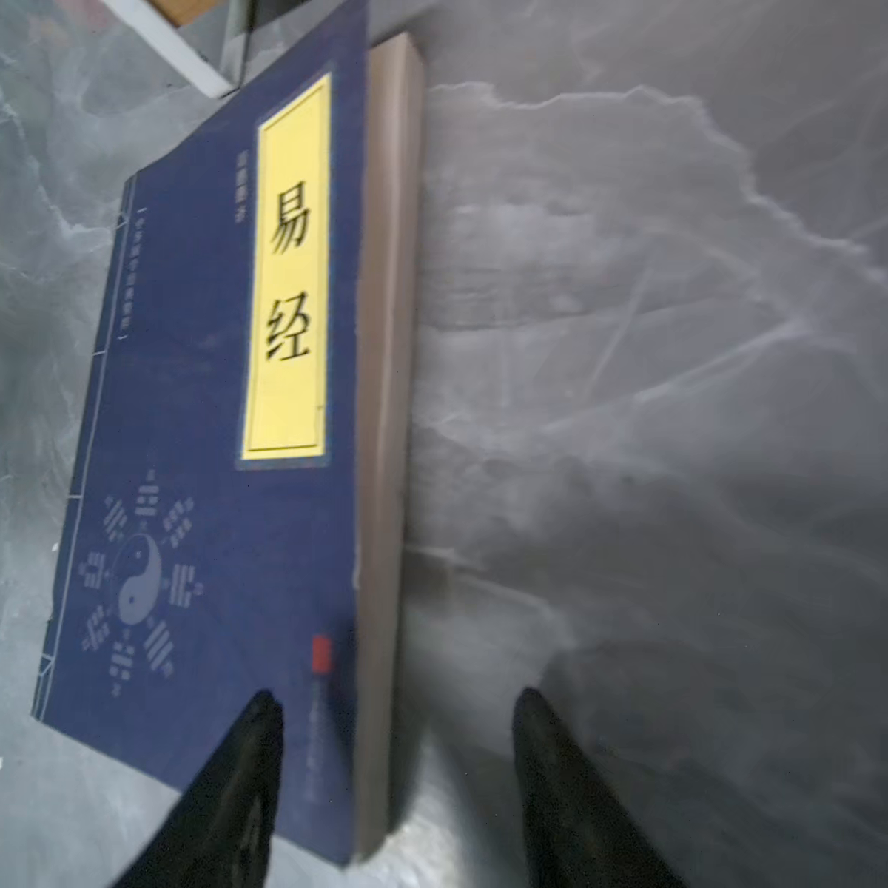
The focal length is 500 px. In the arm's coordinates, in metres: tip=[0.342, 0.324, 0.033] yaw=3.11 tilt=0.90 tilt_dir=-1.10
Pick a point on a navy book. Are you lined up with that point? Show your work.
Navy book: at (187, 368)
Going straight down, the gripper lands at: (427, 695)
Error right in the image ≈ -0.072 m
Error up in the image ≈ 0.083 m
Image right, in the arm's axes = (cos(yaw), sin(yaw)) = (cos(3.11), sin(3.11)) = (-1.000, 0.032)
Image up, in the arm's axes = (-sin(yaw), cos(yaw)) = (-0.032, -1.000)
Move = error right × image right + error up × image up = -0.072 × (-1.000, 0.032) + 0.083 × (-0.032, -1.000) = (0.069, -0.085) m
Target = tip + move = (0.342, 0.324) + (0.069, -0.085) = (0.411, 0.239) m
Length of the move = √(0.069² + (-0.085)²) = 0.109 m
Lined up (within 0.02 m)? 0.109 ≥ 0.02, so no
